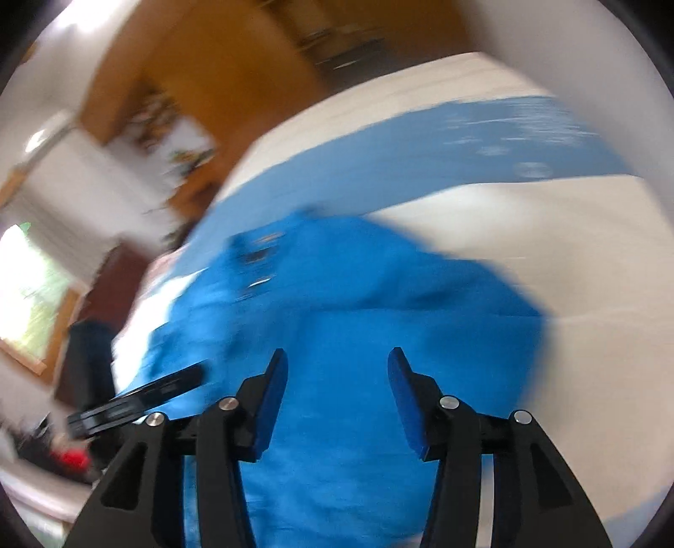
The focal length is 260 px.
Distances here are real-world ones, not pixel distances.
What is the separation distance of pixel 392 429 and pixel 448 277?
0.13m

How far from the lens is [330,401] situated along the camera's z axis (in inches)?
8.01

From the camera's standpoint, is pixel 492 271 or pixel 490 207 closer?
pixel 492 271

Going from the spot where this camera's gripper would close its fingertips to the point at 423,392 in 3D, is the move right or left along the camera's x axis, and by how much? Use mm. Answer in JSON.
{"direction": "right", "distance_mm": 29}

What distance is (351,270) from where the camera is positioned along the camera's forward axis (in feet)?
0.88

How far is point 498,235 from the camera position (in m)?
0.21

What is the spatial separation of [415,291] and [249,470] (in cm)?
23.1

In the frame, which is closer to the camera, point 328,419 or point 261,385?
point 261,385

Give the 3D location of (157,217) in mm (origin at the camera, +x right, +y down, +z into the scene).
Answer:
(-2033, -807, 2357)

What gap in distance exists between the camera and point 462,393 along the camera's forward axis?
15.3 centimetres

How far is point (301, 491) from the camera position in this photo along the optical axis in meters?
0.17

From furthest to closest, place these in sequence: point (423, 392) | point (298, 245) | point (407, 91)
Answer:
1. point (407, 91)
2. point (298, 245)
3. point (423, 392)

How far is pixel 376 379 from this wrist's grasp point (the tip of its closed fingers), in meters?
0.08

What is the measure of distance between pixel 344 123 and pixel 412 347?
59.3cm

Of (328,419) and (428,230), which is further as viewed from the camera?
(428,230)

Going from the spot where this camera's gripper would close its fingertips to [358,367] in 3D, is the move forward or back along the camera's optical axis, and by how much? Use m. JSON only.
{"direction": "forward", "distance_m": 0.080}

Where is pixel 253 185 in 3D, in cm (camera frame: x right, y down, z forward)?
(-22.4, -27.4, 63.2)

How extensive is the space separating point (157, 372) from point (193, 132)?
2.96 metres

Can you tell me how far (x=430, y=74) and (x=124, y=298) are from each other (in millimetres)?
2734

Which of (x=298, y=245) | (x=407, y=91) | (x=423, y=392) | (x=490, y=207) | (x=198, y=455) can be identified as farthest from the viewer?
(x=407, y=91)

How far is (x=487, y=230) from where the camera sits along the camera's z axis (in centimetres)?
22.2

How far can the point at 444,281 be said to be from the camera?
0.20m

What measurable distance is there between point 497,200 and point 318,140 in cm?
49.7

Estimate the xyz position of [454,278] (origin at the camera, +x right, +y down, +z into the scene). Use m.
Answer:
(0.095, -0.009, 0.199)

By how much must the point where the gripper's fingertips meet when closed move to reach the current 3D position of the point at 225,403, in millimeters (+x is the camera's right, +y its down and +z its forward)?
(-38, 1, -55)

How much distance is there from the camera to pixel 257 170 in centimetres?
69.4

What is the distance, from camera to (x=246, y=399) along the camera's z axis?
8.1cm
